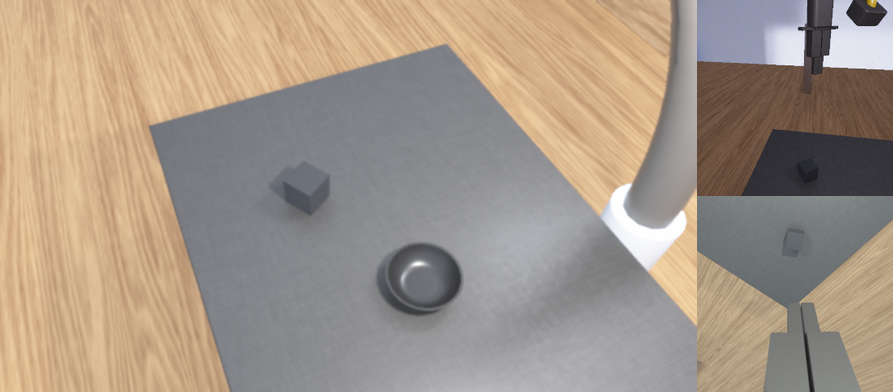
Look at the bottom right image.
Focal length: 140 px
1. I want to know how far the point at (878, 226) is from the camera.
Approximately 38.3 cm.
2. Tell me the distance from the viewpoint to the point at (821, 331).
That's 170.5 cm.
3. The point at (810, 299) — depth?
Depth: 142.5 cm.
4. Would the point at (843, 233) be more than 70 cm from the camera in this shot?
No.
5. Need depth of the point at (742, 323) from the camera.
That's 162.0 cm.
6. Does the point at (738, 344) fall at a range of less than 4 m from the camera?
Yes.
